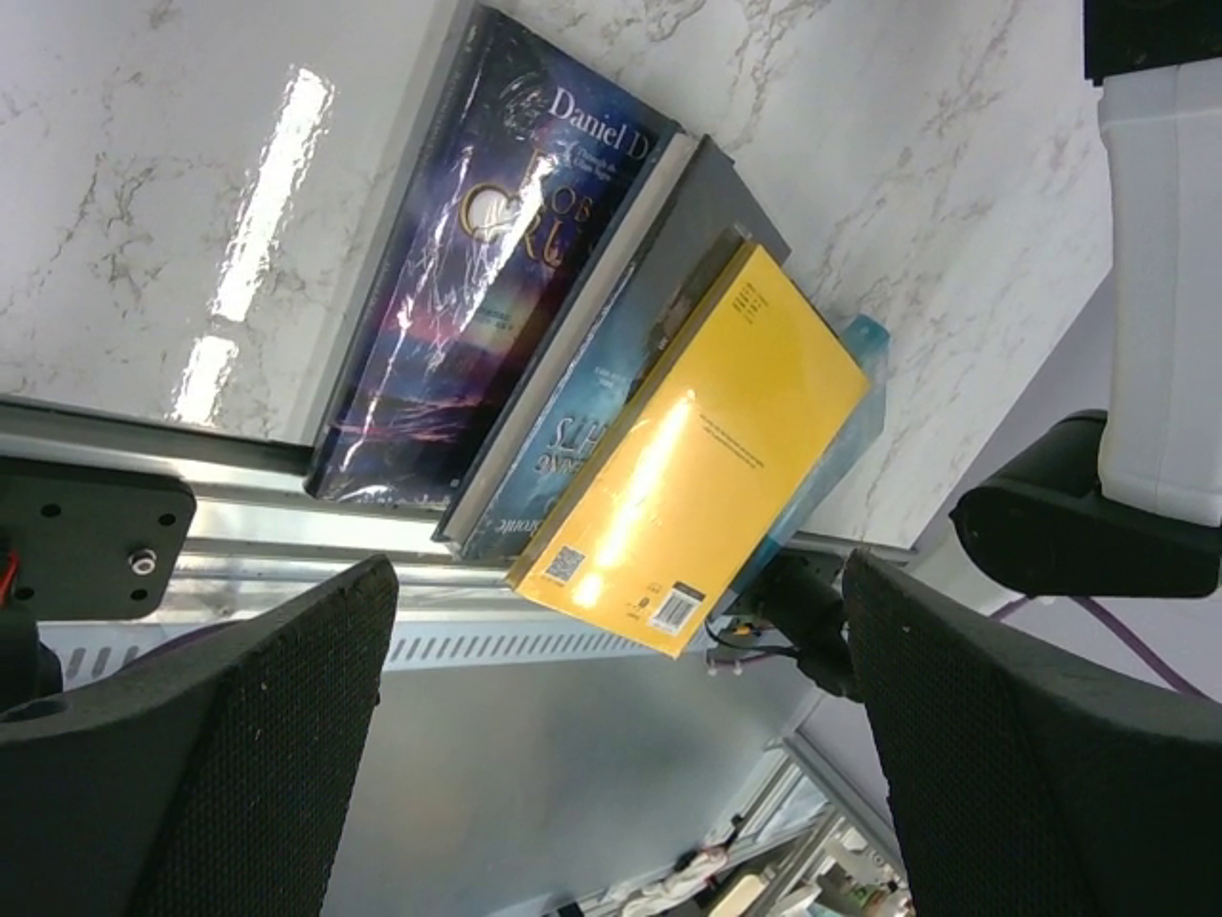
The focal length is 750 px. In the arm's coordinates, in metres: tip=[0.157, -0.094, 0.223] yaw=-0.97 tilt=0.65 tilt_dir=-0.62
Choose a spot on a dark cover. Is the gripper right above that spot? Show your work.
Dark cover: pixel (537, 148)
Going straight down, the gripper lands at: (291, 226)
Error right in the picture ≈ 0.098 m
Error up in the picture ≈ 0.018 m
Picture right, in the arm's axes = (cos(yaw), sin(yaw)) = (cos(-0.97), sin(-0.97)) = (0.565, -0.825)
Picture up, in the arm's axes = (-sin(yaw), cos(yaw)) = (0.825, 0.565)
Move = error right × picture right + error up × picture up = 0.098 × (0.565, -0.825) + 0.018 × (0.825, 0.565) = (0.070, -0.071) m
New position = tip + move = (0.157, -0.094) + (0.070, -0.071) = (0.227, -0.165) m
Length of the move = √(0.070² + (-0.071)²) = 0.100 m
Lined up (within 0.02 m)? 0.100 ≥ 0.02, so no
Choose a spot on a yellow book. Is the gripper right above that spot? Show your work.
Yellow book: pixel (680, 488)
Going straight down, the gripper lands at: (291, 226)
Error right in the picture ≈ 0.150 m
Error up in the picture ≈ -0.163 m
Picture right, in the arm's axes = (cos(yaw), sin(yaw)) = (cos(-0.97), sin(-0.97)) = (0.565, -0.825)
Picture up, in the arm's axes = (-sin(yaw), cos(yaw)) = (0.825, 0.565)
Move = error right × picture right + error up × picture up = 0.150 × (0.565, -0.825) + (-0.163) × (0.825, 0.565) = (-0.050, -0.216) m
New position = tip + move = (0.157, -0.094) + (-0.050, -0.216) = (0.107, -0.310) m
Length of the move = √((-0.050)² + (-0.216)²) = 0.222 m
Lined up (within 0.02 m)? 0.222 ≥ 0.02, so no
